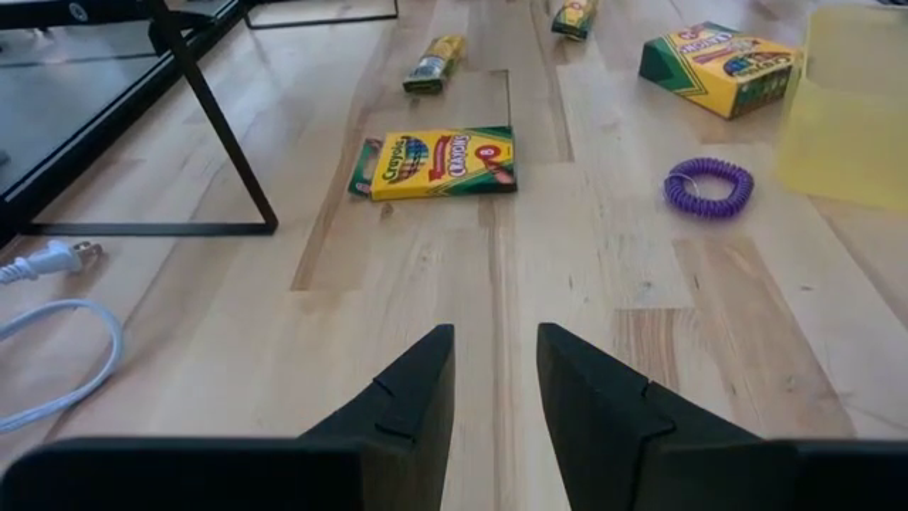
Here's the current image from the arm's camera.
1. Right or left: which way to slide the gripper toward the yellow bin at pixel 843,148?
Right.
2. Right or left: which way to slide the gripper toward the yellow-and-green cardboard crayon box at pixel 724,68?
Right.
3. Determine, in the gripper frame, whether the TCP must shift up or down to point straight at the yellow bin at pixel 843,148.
Up.
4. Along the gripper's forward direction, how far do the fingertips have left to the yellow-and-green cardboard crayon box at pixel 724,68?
26.9 cm.
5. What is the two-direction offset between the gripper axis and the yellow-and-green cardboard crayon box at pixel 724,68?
18.6 cm right, 7.3 cm up.
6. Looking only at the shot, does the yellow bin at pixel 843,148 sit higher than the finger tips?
Yes.
